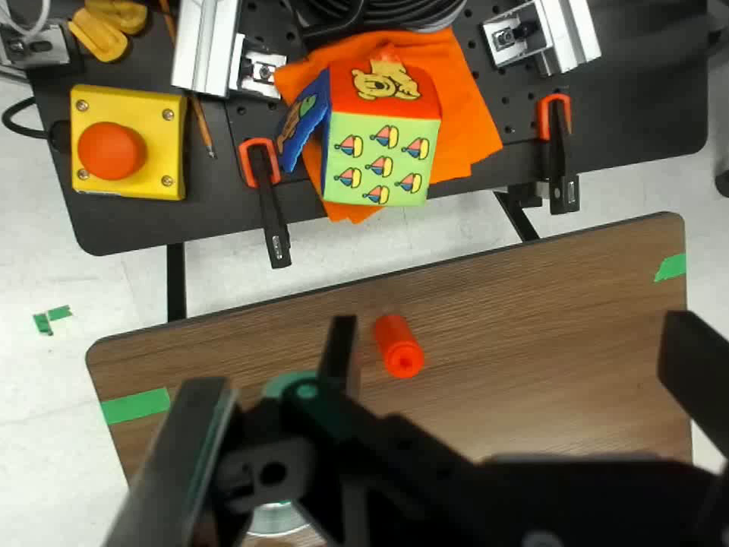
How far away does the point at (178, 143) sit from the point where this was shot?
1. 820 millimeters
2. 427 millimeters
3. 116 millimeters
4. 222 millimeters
2
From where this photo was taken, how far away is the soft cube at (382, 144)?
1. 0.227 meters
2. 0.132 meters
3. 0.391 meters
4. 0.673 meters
3
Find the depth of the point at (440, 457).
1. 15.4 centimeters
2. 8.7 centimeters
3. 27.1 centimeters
2
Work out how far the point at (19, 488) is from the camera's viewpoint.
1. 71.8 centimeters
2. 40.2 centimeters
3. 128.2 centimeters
3
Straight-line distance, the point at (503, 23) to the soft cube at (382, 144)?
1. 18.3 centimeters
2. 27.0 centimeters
1
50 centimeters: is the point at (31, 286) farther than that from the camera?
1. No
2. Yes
2
